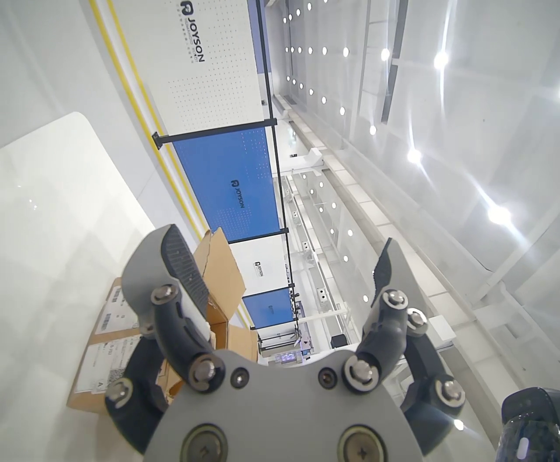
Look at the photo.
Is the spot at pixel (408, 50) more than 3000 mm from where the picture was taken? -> yes
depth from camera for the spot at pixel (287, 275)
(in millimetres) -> 3785 mm
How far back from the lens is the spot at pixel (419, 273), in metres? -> 7.323 m
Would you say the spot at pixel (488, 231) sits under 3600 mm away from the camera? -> no
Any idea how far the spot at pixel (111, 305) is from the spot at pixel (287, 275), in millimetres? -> 3481 mm
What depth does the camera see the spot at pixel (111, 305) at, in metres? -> 0.389 m
